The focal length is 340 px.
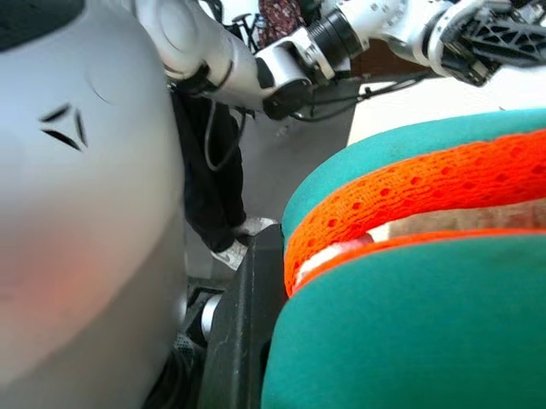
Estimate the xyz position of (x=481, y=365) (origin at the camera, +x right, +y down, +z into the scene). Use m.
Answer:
(0.029, 0.022, 0.046)

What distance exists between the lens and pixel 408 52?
330 mm

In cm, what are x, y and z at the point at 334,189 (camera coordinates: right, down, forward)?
(1.3, -0.3, 6.4)

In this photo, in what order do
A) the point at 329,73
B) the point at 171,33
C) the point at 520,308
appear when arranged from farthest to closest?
the point at 329,73
the point at 171,33
the point at 520,308

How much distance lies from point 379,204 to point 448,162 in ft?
0.05

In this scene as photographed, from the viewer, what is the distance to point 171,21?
0.841ft

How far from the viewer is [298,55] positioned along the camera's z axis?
35.4 cm

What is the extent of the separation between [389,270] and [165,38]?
0.27 metres

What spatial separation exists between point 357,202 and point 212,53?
0.28 meters

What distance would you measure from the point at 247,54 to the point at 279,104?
0.199 ft

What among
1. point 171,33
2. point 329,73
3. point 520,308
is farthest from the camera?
point 329,73

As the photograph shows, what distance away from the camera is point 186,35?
0.27 meters

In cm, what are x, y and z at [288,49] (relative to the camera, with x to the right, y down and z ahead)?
(2.1, -16.5, 35.5)

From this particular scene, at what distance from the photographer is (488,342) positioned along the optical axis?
0.153 feet

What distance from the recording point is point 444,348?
0.05 meters

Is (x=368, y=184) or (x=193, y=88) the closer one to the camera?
(x=368, y=184)

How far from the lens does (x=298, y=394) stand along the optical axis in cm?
5.0

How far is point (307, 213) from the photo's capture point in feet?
0.22

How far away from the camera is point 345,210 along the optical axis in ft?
0.20

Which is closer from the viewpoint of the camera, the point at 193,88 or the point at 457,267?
the point at 457,267

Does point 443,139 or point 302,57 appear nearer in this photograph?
point 443,139

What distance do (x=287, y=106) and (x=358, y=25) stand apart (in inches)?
4.16
